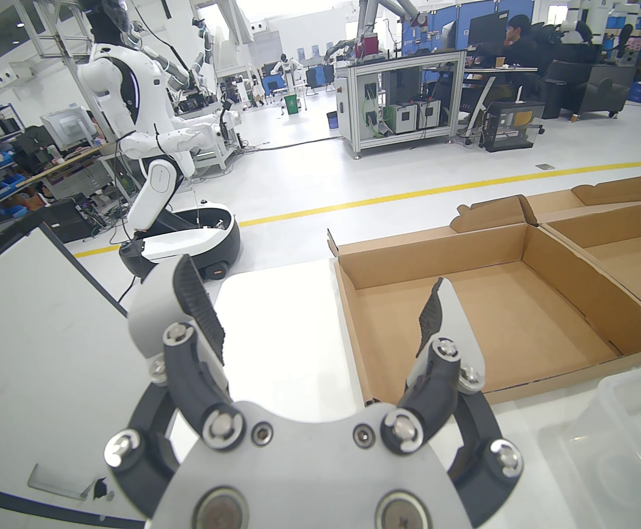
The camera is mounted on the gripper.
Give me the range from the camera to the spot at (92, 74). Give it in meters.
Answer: 0.85
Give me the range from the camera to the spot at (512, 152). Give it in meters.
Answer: 2.31
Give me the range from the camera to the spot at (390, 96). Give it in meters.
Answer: 2.80
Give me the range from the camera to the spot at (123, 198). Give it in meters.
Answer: 3.00
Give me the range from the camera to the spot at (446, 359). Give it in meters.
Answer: 0.08
